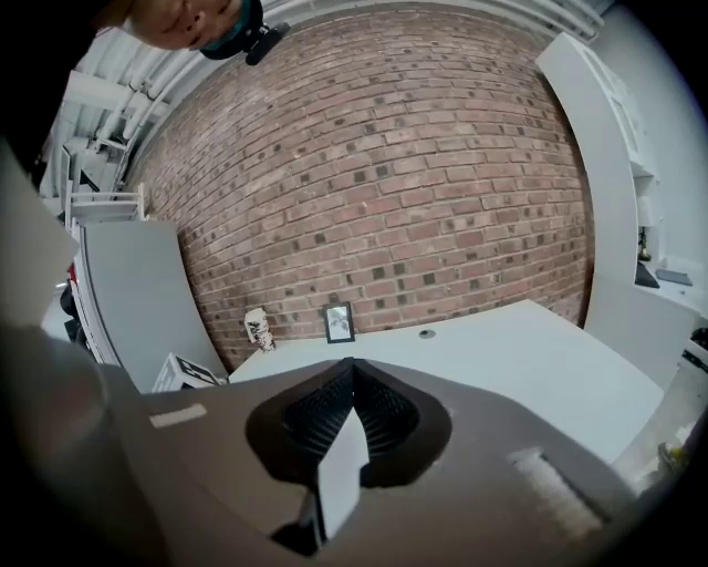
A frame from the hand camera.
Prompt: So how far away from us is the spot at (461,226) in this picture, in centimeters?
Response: 51.7 cm

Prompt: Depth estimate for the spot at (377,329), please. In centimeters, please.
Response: 65.5 cm

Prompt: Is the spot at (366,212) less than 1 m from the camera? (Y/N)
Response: Y

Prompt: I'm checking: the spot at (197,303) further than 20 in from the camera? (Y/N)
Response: Y

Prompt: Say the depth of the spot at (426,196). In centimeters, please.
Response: 51.2 cm

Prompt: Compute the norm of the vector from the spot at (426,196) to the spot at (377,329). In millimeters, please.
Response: 527 mm

